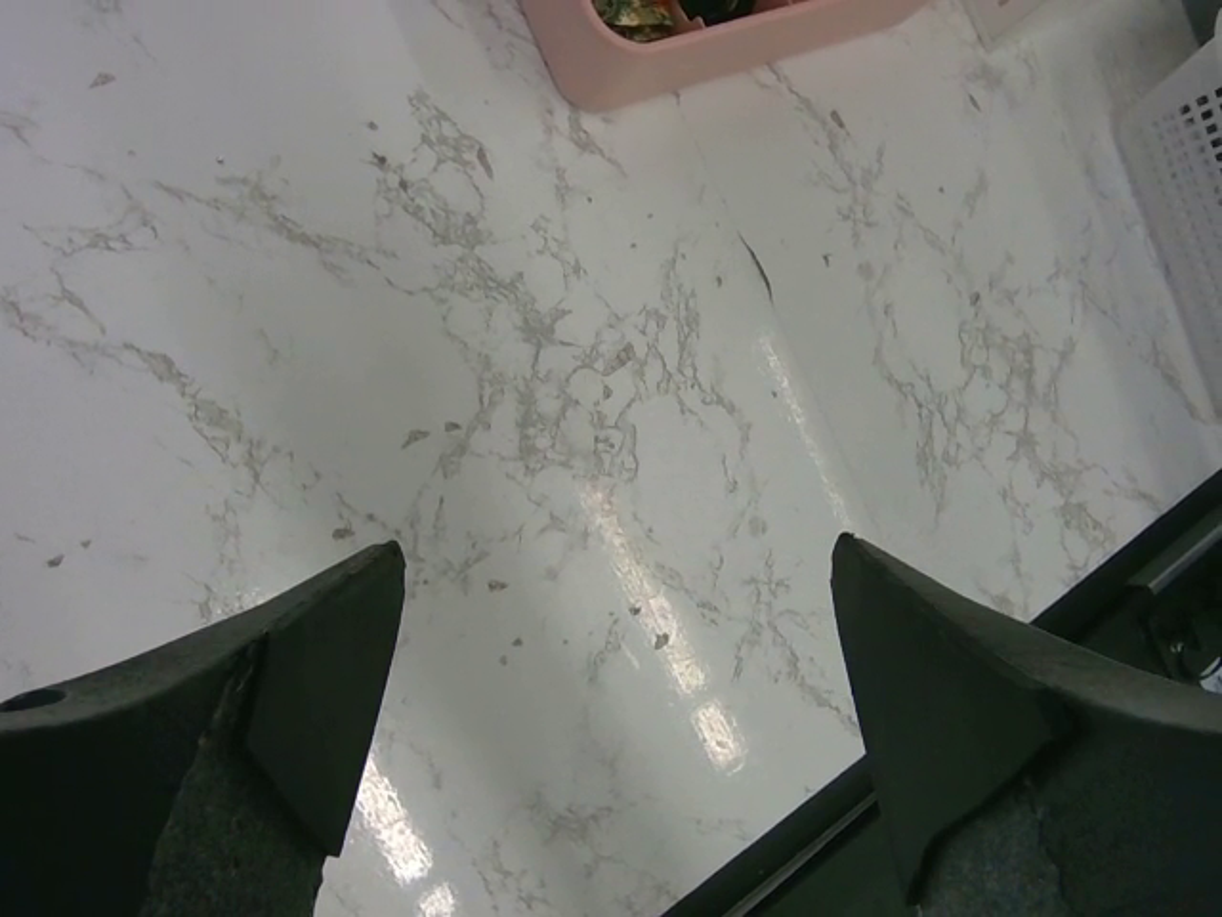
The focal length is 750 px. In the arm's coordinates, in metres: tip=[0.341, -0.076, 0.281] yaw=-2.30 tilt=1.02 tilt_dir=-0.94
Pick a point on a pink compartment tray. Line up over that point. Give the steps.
Pink compartment tray: pixel (604, 71)
Where the gripper would land: (463, 548)
Error right in the image: about 0.063 m
Error up in the image: about 0.251 m
Image right, in the arm's axes = (cos(yaw), sin(yaw)) = (cos(-2.30), sin(-2.30)) = (-0.666, -0.746)
Image up, in the arm's axes = (-sin(yaw), cos(yaw)) = (0.746, -0.666)
Move = error right * image right + error up * image up = 0.063 * (-0.666, -0.746) + 0.251 * (0.746, -0.666) = (0.145, -0.214) m
Goal = tip + move = (0.341, -0.076) + (0.145, -0.214) = (0.486, -0.290) m
Distance to move = sqrt(0.145^2 + (-0.214)^2) = 0.258 m
Lined up to begin with (within 0.02 m)? 0.258 >= 0.02, so no
